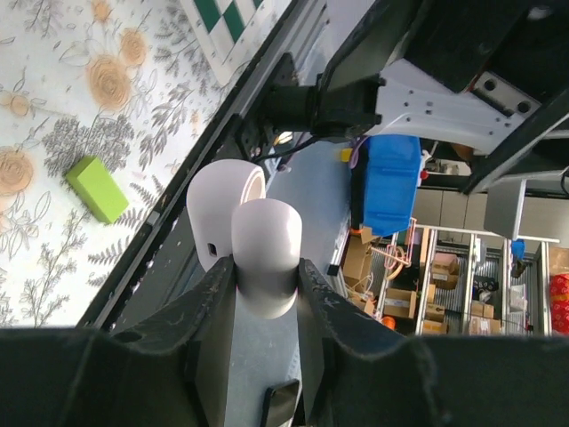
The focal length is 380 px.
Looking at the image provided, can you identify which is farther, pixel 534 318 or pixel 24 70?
pixel 534 318

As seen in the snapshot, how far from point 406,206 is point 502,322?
324.1cm

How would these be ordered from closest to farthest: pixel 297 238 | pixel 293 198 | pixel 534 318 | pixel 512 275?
pixel 297 238, pixel 293 198, pixel 534 318, pixel 512 275

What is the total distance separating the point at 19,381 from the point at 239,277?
0.338ft

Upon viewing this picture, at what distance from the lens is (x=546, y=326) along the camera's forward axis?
11.119ft

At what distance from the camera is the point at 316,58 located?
27.64 inches

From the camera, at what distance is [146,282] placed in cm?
35.8

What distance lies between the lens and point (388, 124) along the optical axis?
0.480m

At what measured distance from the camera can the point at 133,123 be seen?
326 mm

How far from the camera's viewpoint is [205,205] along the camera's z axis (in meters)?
0.129

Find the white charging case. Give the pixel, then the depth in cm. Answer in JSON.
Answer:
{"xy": [267, 241], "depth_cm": 12.0}

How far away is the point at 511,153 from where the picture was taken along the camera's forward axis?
14.3cm

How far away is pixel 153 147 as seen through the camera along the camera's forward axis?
351mm

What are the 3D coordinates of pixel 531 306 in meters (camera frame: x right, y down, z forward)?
(2.312, 0.873, 3.631)

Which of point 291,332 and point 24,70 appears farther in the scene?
point 291,332

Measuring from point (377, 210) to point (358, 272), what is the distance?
274.4 cm

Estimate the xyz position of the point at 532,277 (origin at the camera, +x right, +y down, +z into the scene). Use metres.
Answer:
(2.424, 0.631, 3.785)

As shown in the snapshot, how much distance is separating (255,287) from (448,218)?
4563 mm
